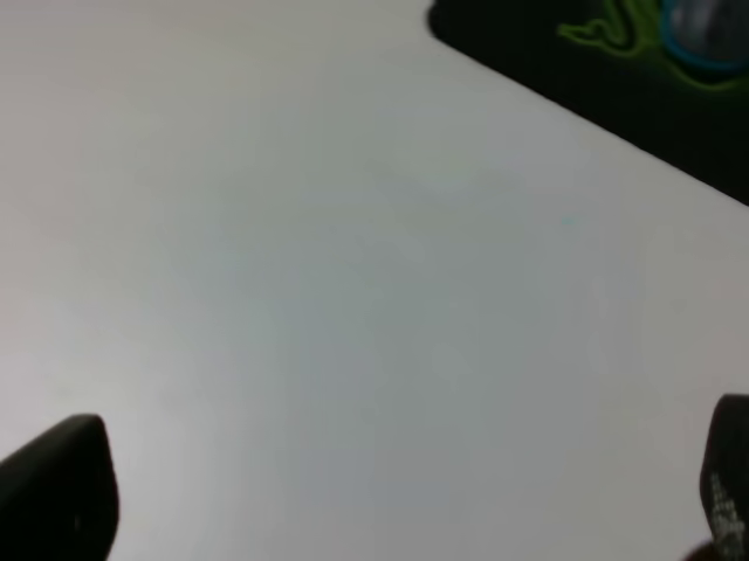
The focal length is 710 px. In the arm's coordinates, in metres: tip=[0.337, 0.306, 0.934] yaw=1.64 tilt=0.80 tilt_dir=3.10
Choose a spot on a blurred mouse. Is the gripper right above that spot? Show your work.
Blurred mouse: pixel (709, 29)
Going straight down, the gripper lands at: (334, 533)
Gap right in the image ≈ 0.214 m
Gap up in the image ≈ 0.280 m
Image right, in the arm's axes = (cos(yaw), sin(yaw)) = (cos(1.64), sin(1.64)) = (-0.069, 0.998)
Image up, in the arm's axes = (-sin(yaw), cos(yaw)) = (-0.998, -0.069)
Move = gap right × image right + gap up × image up = 0.214 × (-0.069, 0.998) + 0.280 × (-0.998, -0.069) = (-0.294, 0.194) m
New position = tip + move = (0.337, 0.306) + (-0.294, 0.194) = (0.043, 0.500) m
Distance to move = √((-0.294)² + 0.194²) = 0.352 m
Lined up (within 0.02 m)? 0.352 ≥ 0.02, so no
